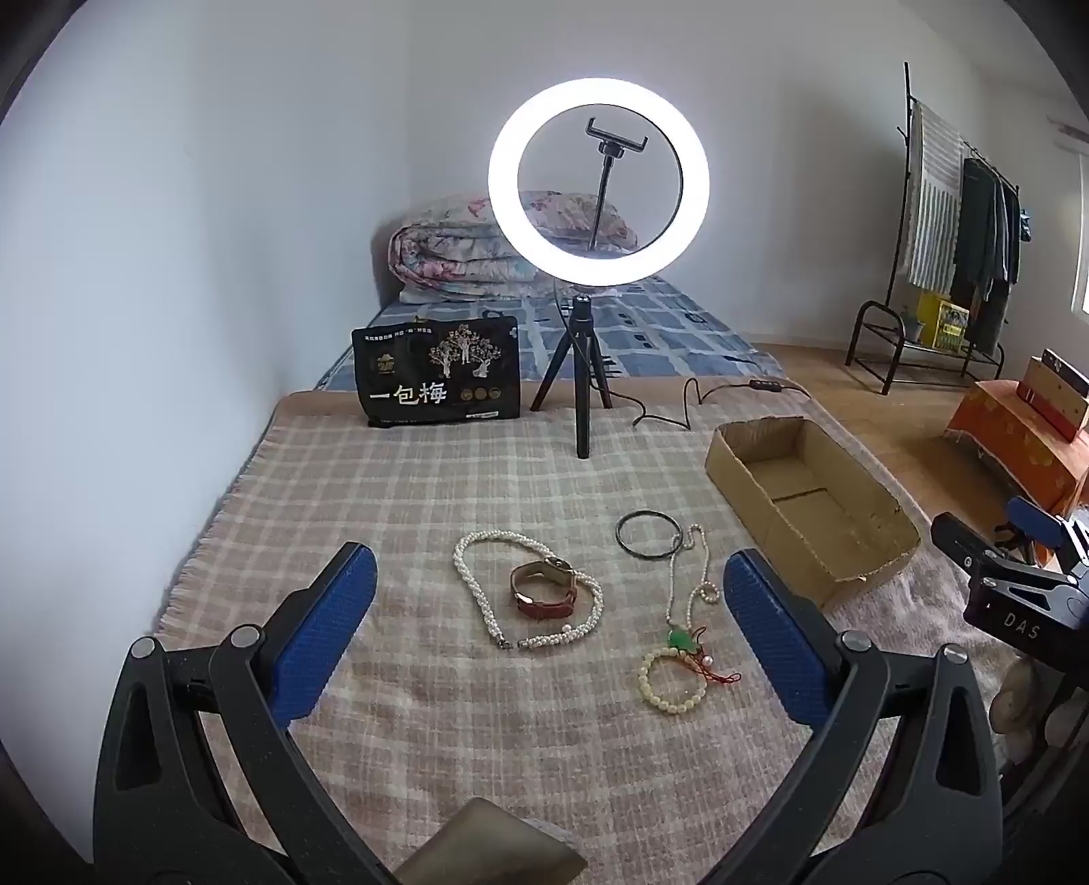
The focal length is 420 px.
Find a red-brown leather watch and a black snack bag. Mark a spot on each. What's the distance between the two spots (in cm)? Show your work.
Red-brown leather watch: at (553, 570), depth ≈ 36.9 cm
Black snack bag: at (425, 369), depth ≈ 56.5 cm
Gap across the image ≈ 27.3 cm
Depth gap = 56.5 − 36.9 = 19.6 cm
Straight-line distance = √(gap across the image² + depth gap²) = √(27.3² + 19.6²) = 33.6 cm
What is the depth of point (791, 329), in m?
1.874
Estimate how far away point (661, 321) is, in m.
1.107
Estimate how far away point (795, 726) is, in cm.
22.7
